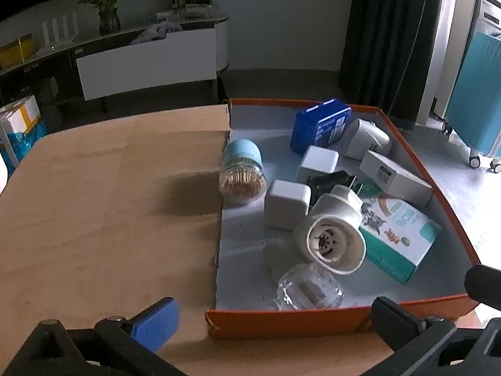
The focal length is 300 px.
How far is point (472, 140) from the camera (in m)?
1.101
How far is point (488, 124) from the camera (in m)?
0.988
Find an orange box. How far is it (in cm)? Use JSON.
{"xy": [289, 322], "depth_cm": 19.3}
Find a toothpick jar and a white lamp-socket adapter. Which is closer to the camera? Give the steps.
Toothpick jar: at (242, 170), depth ≈ 28.7 cm
White lamp-socket adapter: at (331, 235), depth ≈ 23.1 cm
Comparison: 23.1 < 28.7
Closer: white lamp-socket adapter
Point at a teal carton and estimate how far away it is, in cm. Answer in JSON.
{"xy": [397, 235], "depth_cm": 25.2}
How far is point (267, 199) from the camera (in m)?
0.266
